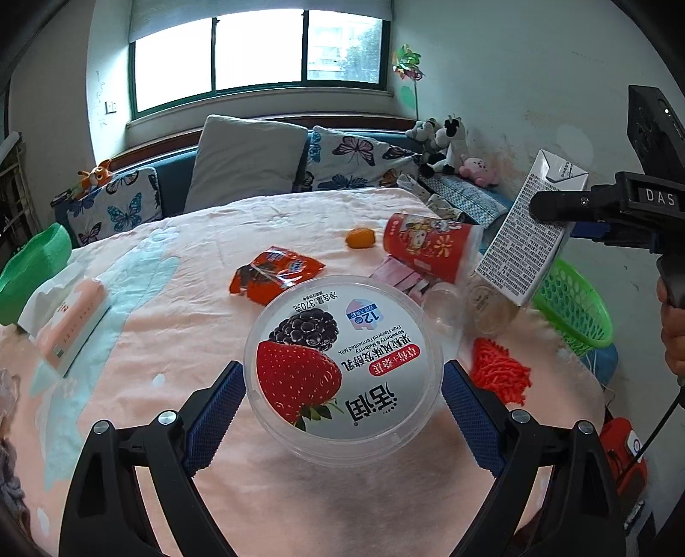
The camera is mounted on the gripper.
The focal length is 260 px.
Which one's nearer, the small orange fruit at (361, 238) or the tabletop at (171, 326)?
the tabletop

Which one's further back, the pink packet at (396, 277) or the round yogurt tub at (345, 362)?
the pink packet

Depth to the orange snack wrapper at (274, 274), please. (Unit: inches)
around 12.9 inches

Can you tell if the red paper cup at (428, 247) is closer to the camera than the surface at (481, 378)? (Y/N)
N

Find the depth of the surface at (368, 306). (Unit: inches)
around 4.8 inches

